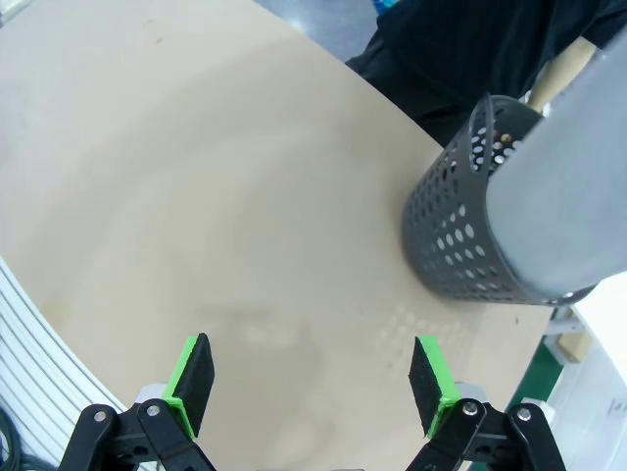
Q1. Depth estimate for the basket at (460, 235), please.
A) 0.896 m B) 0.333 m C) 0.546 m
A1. B)

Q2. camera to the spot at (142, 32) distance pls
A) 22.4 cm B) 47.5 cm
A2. B)

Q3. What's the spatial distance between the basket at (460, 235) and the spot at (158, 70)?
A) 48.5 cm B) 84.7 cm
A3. A)

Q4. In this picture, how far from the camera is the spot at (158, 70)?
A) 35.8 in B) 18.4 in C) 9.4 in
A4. B)

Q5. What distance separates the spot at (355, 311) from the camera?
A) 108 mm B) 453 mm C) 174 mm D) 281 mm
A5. B)

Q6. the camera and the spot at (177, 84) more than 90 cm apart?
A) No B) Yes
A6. A)

